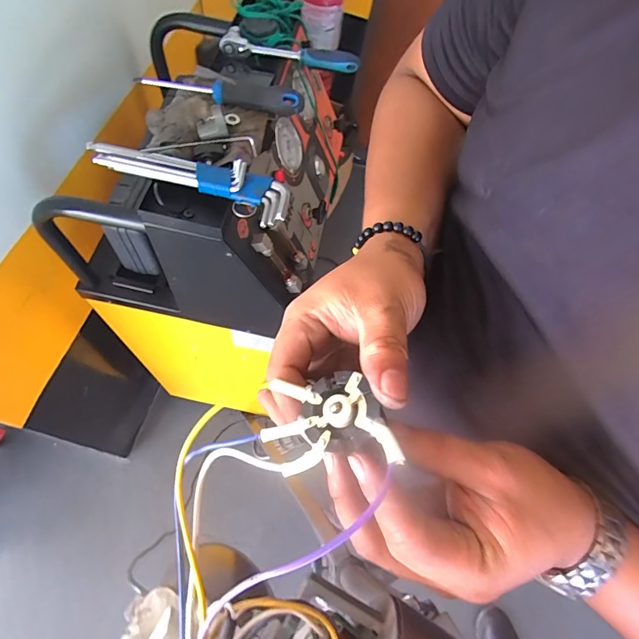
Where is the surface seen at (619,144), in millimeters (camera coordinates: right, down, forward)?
(128, -75, 170)

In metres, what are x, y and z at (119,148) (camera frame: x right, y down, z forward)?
(-0.216, -0.184, 0.420)

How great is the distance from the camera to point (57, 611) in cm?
102.2

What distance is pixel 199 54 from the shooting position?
3.033 ft

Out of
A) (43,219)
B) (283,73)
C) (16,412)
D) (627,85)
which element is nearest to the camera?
(627,85)

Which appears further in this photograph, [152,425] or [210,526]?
[152,425]

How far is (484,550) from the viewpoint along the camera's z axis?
0.579 ft

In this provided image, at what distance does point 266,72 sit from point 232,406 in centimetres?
94.5

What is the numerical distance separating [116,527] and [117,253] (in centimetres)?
92.5

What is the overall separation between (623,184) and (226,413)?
4.051 feet

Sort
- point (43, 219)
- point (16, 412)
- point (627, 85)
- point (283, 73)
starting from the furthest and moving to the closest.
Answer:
point (16, 412)
point (283, 73)
point (43, 219)
point (627, 85)

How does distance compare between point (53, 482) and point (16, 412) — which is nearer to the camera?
point (16, 412)

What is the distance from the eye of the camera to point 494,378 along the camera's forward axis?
0.245 m

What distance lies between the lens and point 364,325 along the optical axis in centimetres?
20.7

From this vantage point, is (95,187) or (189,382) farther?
(189,382)

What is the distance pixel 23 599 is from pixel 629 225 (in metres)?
1.469

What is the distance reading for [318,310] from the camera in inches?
8.71

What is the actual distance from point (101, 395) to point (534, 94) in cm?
108.7

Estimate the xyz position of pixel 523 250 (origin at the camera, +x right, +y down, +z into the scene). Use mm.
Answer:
(112, -38, 217)

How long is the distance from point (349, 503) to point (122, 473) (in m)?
1.221

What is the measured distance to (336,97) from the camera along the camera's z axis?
1.289 meters

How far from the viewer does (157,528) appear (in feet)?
3.801

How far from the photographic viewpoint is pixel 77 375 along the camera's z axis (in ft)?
3.033
